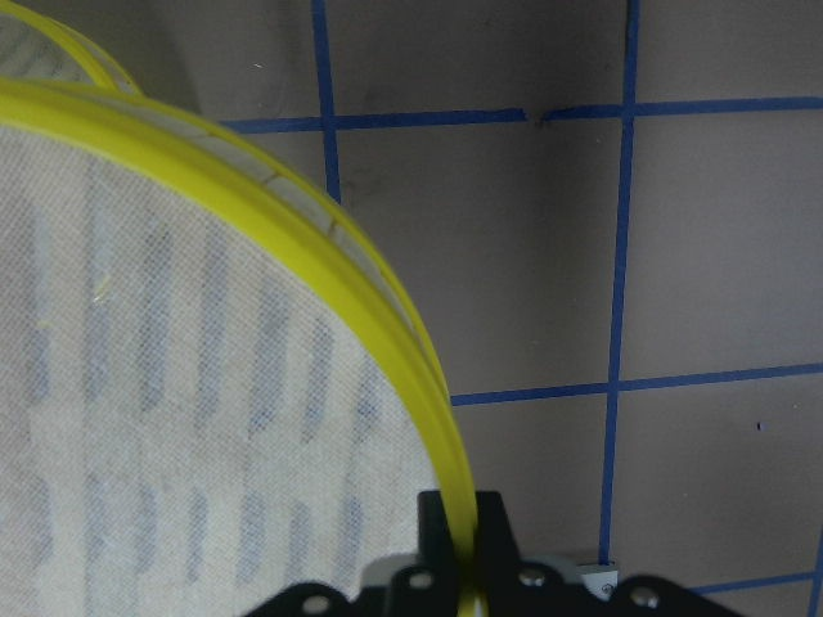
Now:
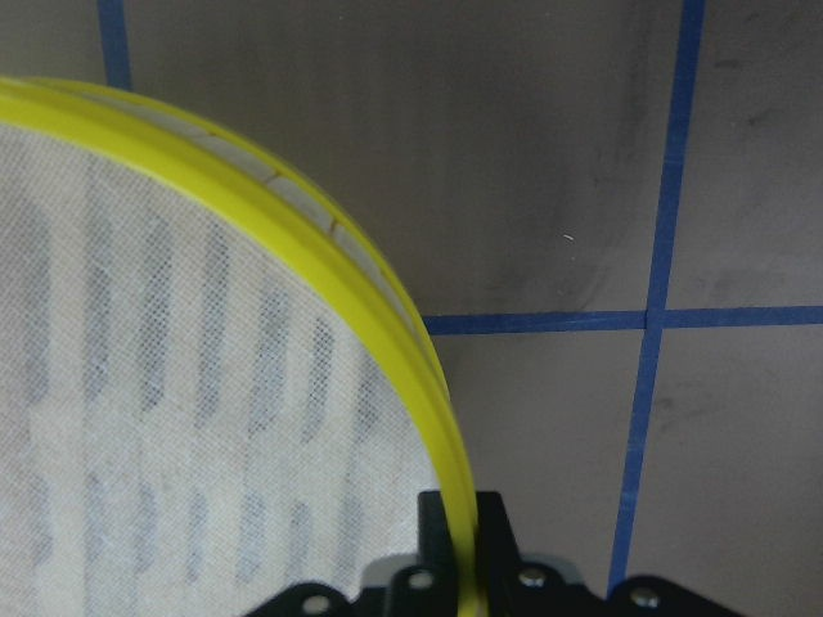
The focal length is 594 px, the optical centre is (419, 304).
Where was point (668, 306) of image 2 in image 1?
[335, 113]
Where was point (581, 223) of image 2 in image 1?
[264, 56]
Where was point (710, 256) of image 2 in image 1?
[356, 77]
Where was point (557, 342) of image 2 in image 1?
[263, 141]
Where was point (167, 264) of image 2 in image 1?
moved
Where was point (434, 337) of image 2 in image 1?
hidden
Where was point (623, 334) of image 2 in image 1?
[308, 134]
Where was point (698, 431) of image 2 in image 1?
[377, 206]
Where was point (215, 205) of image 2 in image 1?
moved
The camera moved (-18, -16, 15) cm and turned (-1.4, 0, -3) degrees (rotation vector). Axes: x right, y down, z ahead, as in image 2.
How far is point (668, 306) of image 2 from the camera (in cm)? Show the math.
Same point in image 1: (335, 113)
Lens distortion: small
With the camera's turn undone = (335, 113) rotated by (1.4, 0, 3) degrees = (345, 93)
Shift in x = 345 - 668 = -323 px
Pixels from centre = 345 - 419 = -74 px
Depth = (focal length * move right - pixels from centre * move ahead) / shift = (594 * (-18) - (-74) * 15) / (-323) = (-10692 - (-1110)) / (-323) = -9582 / (-323) = 29.7 cm
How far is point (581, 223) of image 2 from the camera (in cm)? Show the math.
Same point in image 1: (264, 56)
Lens distortion: small
With the camera's turn undone = (264, 56) rotated by (1.4, 0, 3) degrees = (276, 31)
Shift in x = 276 - 581 = -305 px
Pixels from centre = 276 - 419 = -143 px
Depth = (focal length * move right - pixels from centre * move ahead) / shift = (594 * (-18) - (-143) * 15) / (-305) = (-10692 - (-2145)) / (-305) = -8547 / (-305) = 28.0 cm
